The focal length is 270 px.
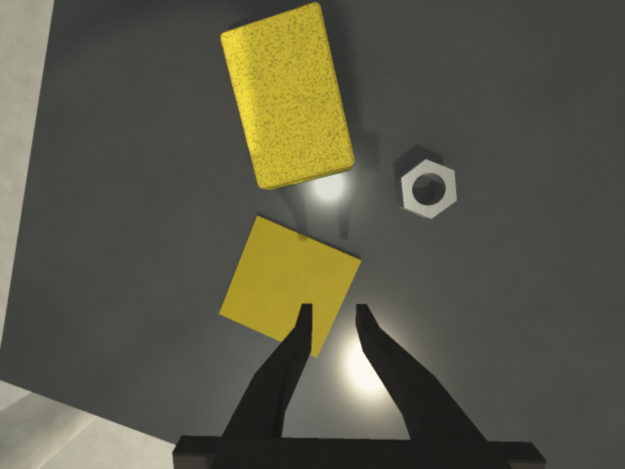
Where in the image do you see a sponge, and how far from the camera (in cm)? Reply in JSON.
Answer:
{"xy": [288, 98], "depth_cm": 19.3}

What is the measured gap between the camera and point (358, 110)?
222 millimetres

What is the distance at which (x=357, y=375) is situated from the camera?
0.248m

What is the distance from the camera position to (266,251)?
238 mm

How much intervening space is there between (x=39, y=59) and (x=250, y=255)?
3.916ft

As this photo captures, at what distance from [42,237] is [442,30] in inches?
15.57

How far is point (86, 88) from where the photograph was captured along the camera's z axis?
241 mm

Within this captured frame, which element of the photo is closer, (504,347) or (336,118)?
(336,118)

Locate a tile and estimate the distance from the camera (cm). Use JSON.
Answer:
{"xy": [287, 282], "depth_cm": 24.0}

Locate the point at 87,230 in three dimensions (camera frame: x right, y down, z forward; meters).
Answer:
(-0.211, -0.004, 0.256)

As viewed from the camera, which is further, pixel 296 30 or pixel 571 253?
pixel 571 253

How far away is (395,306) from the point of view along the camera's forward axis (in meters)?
0.238

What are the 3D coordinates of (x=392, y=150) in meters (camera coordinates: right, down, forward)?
(0.065, -0.068, 0.224)

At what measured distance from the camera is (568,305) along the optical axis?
225 millimetres

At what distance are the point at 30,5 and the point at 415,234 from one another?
136.8 cm

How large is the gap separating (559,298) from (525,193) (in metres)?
0.091

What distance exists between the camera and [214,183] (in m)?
0.240

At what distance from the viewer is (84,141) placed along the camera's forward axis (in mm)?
246

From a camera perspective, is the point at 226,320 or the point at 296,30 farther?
the point at 226,320

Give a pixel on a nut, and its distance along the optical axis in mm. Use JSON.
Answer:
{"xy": [441, 189], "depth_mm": 211}
